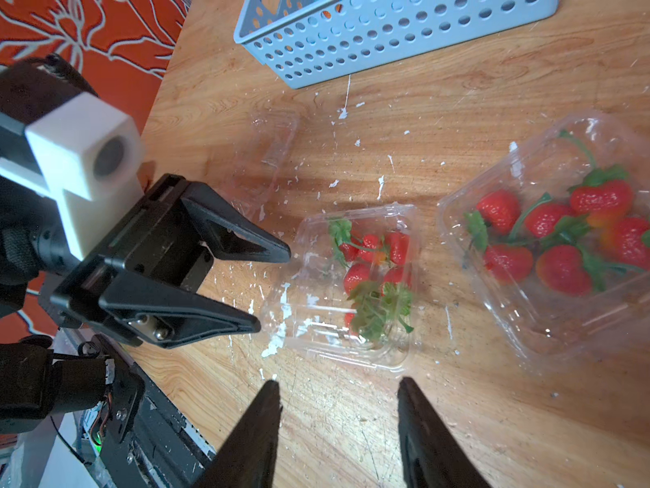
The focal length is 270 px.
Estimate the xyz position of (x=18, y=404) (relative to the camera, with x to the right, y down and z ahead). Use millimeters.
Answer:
(-337, 165, 326)

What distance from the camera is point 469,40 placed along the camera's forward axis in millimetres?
230

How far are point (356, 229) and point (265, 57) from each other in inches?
8.36

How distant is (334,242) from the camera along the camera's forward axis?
252mm

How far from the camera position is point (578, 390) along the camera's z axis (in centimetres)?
14.2

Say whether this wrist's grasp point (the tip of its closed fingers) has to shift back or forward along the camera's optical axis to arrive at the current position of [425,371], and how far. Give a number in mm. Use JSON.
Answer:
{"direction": "forward", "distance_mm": 91}

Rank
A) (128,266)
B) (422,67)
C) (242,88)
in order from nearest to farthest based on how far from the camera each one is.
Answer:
(128,266) → (422,67) → (242,88)

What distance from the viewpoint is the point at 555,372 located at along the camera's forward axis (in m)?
0.15

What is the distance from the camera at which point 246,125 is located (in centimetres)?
39.9

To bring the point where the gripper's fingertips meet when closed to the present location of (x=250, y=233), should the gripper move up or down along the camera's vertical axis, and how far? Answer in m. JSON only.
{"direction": "up", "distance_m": 0.056}

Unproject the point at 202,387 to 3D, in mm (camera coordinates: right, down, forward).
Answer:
(-133, 146, 312)

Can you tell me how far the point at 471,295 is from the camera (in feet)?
0.60

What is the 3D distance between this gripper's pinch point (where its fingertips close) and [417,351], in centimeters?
11.7

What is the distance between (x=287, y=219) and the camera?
304mm

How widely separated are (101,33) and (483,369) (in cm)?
87.5

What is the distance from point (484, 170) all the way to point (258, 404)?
205mm

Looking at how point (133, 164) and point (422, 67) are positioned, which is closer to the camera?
point (133, 164)

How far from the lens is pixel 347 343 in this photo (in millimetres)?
226

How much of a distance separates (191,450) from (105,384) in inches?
7.79

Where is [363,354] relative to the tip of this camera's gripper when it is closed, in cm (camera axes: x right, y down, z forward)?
(2.5, 3.2, 12.0)

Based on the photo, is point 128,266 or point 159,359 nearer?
point 128,266

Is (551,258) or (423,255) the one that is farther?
(423,255)

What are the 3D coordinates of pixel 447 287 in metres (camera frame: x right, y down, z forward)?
(0.089, 0.029, 0.193)

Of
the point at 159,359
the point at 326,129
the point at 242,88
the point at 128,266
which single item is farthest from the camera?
the point at 242,88

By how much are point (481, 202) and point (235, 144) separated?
34.3cm

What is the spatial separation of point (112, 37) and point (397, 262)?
0.79 meters

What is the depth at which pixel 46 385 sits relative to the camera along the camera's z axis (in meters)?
0.35
